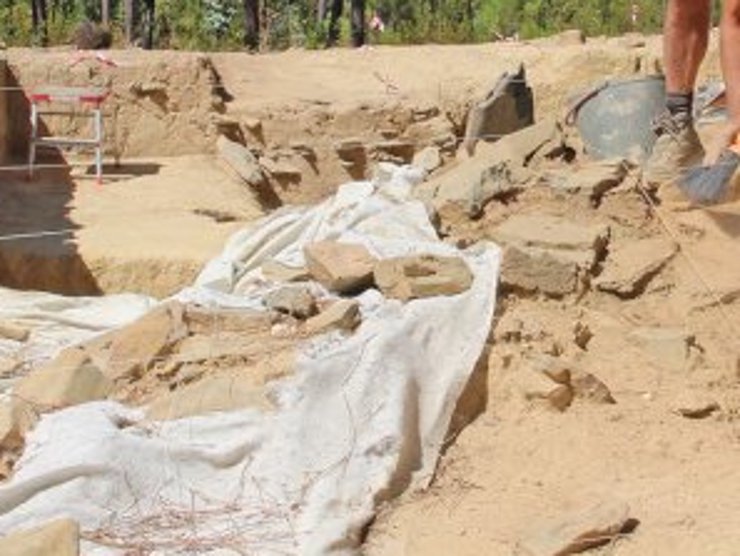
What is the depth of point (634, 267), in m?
4.707
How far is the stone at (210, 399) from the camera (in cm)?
402.0
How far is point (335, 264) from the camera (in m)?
4.707
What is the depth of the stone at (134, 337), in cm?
457.4
